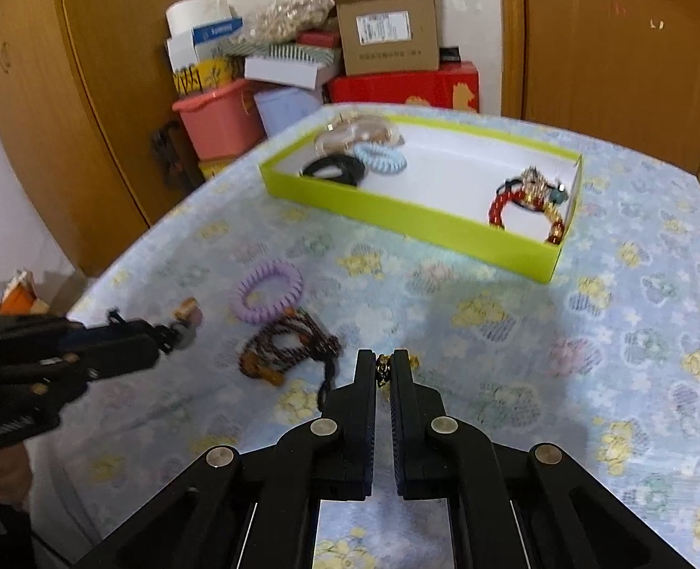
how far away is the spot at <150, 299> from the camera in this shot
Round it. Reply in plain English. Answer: I'd estimate 10 inches.
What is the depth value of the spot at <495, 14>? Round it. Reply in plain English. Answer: Its depth is about 25 inches.
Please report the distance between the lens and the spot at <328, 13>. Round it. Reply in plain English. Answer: Looks like 24 inches.
